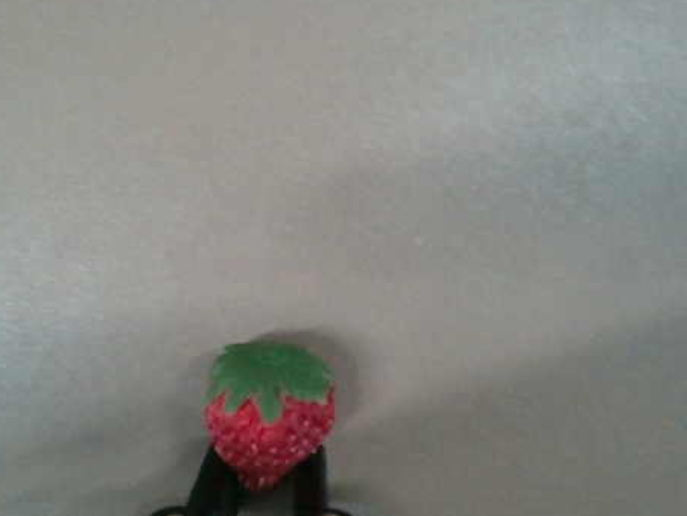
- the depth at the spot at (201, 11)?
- 15.0 cm
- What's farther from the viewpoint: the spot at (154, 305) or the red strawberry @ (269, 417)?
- the spot at (154, 305)
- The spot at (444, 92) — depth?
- 15.4 cm
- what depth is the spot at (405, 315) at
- 15.4 cm
